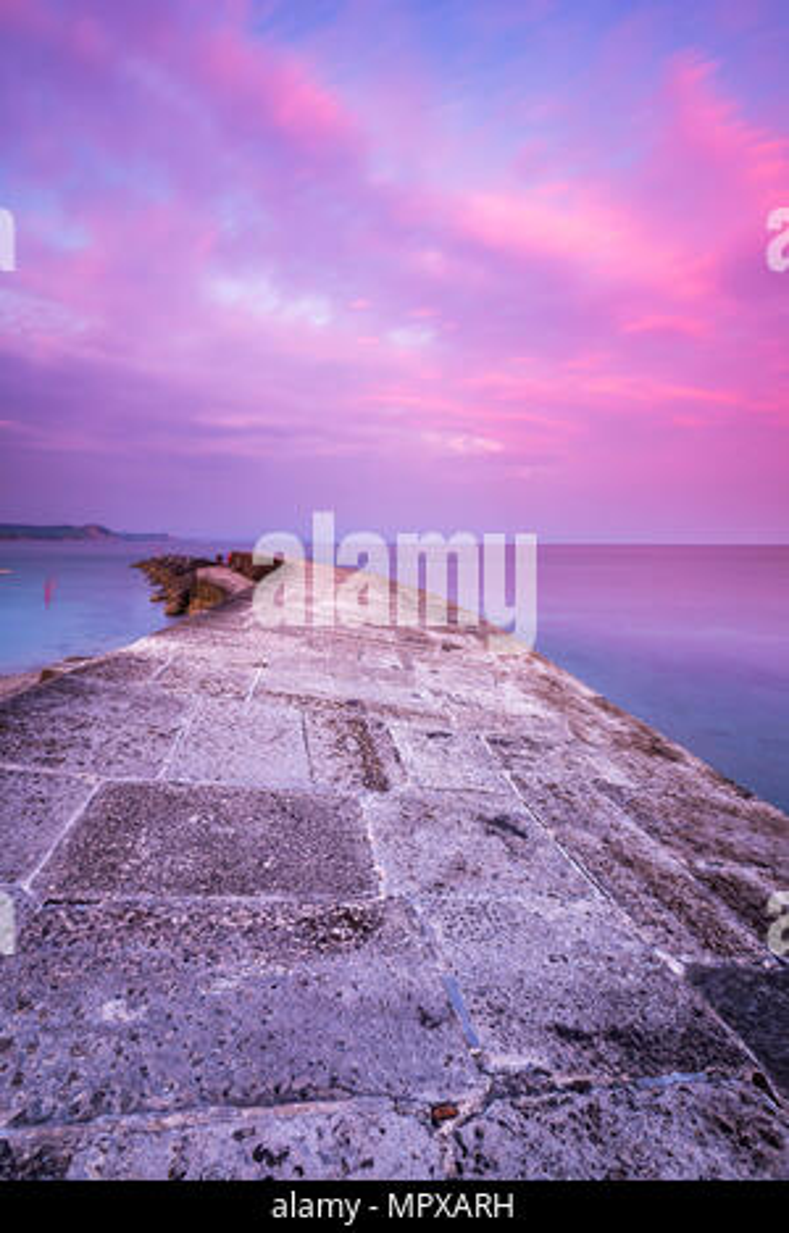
Let me know whether the paving stone at (211, 845) is farther from the camera than 5 m.

no

Distance of the spot at pixel (156, 1002) from the lens? No need to be exact.

1.7 m

Is the spot at pixel (38, 1010) nearer than 0.7 m to the camera or not?

no

Distance of the spot at pixel (259, 1000) from the lens? No need to be exact.

1.7 m

Can you tell how far the spot at pixel (19, 997) is from the camera? No need to be exact.

1.6 m

